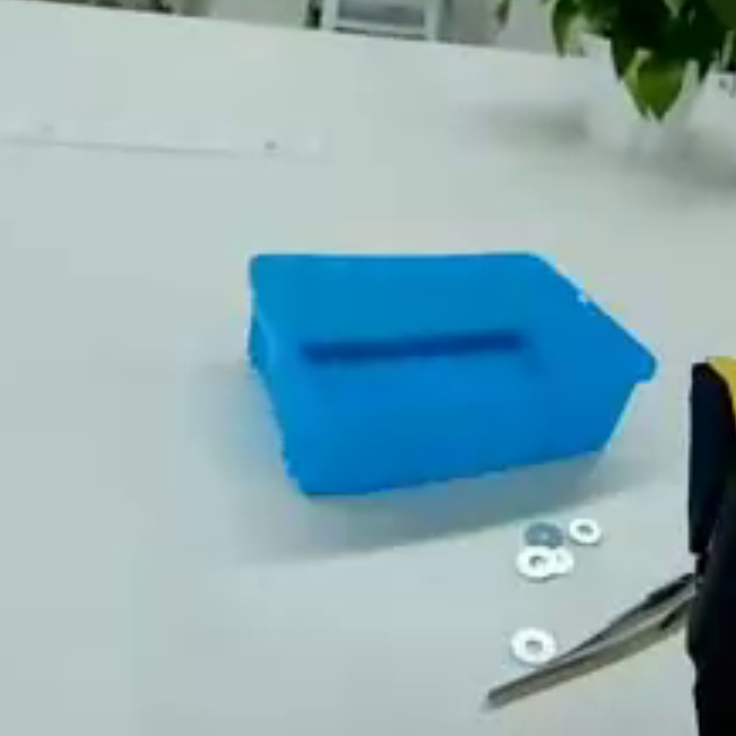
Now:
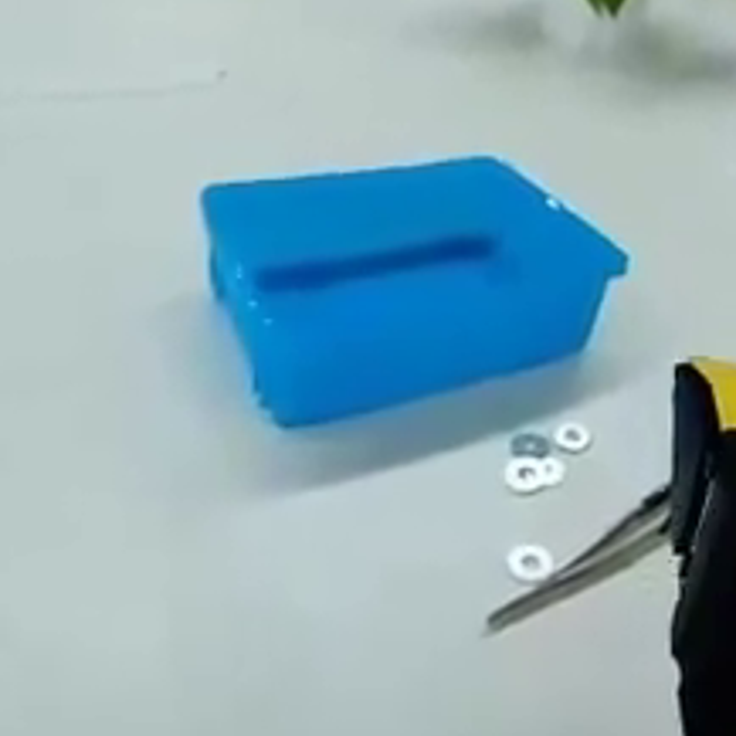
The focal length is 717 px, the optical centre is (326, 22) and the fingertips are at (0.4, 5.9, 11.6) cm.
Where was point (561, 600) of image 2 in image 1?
[561, 683]
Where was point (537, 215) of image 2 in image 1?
[570, 313]
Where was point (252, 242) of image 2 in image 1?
[295, 315]
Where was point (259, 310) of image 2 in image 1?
[295, 381]
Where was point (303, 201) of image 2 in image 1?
[347, 280]
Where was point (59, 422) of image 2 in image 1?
[83, 467]
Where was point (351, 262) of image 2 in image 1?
[388, 344]
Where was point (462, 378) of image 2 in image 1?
[485, 465]
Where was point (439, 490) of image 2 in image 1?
[452, 570]
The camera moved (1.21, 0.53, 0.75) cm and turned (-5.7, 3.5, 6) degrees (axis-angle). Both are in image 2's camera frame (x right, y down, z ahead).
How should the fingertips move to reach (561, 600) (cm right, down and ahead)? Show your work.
In image 1: (561, 683)
Lens distortion: too large to triangulate
Depth ≈ 16.5 cm
Right of the camera ≈ 7.6 cm
Down from the camera ≈ 18.5 cm
From the fingertips = (right, down, depth) - fingertips = (7.6, 18.5, 16.5) - (0.4, 5.9, 11.6) = (7.2, 12.6, 4.9) cm
Would closing now pinch that exact spot? no
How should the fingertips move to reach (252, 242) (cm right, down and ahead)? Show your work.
In image 1: (295, 315)
Lens distortion: too large to triangulate
Depth ≈ 33.6 cm
Right of the camera ≈ -3.6 cm
Down from the camera ≈ 10.7 cm
From the fingertips = (right, down, depth) - fingertips = (-3.6, 10.7, 33.6) - (0.4, 5.9, 11.6) = (-4.0, 4.8, 22.0) cm
Would closing now pinch that exact spot? no
